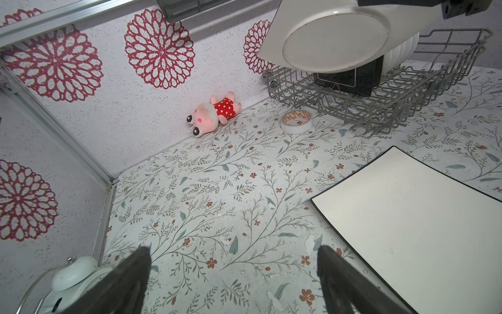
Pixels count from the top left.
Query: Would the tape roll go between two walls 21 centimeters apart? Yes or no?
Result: yes
